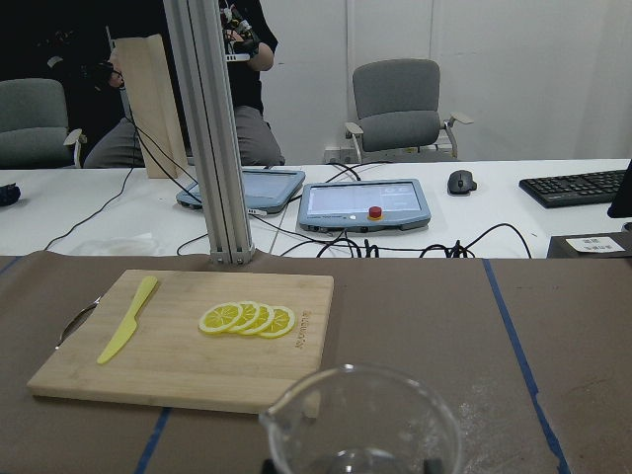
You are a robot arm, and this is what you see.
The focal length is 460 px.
The spot at (387,198) is at a depth of 109.9 cm.
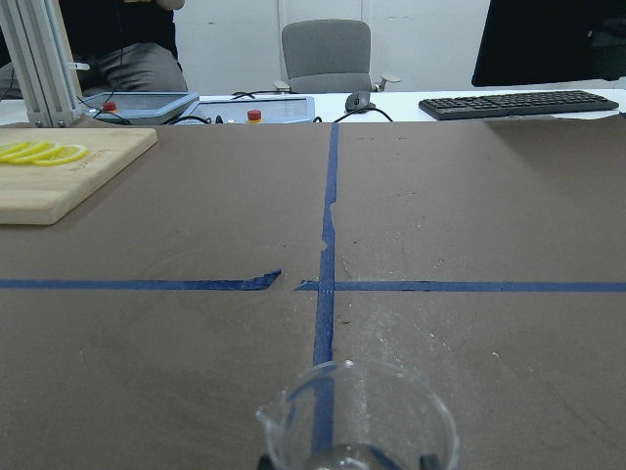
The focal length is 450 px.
The spot at (577,70) is at a depth of 70.6 cm.
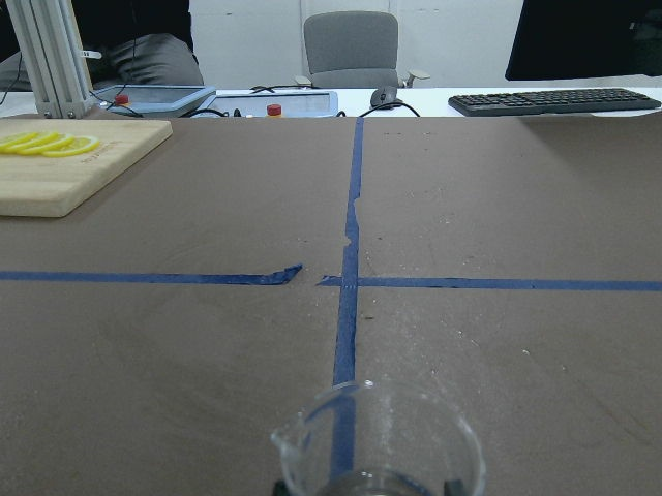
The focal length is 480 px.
The spot at (601,385) is at a depth of 22.7 cm.
